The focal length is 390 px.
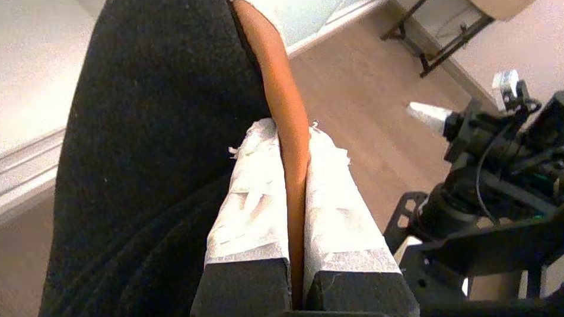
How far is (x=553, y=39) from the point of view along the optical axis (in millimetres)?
1978

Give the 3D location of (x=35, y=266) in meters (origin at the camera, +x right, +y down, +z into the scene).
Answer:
(-0.518, 0.228, 0.768)

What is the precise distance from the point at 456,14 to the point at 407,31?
26.0 cm

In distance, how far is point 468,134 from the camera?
52.3 cm

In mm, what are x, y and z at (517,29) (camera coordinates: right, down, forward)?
(1193, -661, 2033)

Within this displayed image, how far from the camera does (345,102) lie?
66.14 inches

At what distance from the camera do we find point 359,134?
1.61m

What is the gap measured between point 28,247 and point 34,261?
31mm

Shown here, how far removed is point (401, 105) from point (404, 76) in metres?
0.24

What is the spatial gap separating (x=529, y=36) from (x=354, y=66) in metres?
0.93

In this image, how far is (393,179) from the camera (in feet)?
5.11

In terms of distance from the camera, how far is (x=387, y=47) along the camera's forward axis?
210.0 cm

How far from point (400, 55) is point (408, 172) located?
79.6 centimetres

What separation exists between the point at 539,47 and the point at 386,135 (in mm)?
1021

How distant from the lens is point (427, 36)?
7.395 ft

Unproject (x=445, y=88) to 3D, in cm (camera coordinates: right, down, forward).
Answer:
(87.4, -38.1, 213.6)

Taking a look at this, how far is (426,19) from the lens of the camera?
2220mm

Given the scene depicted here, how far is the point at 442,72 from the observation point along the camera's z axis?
2222 mm
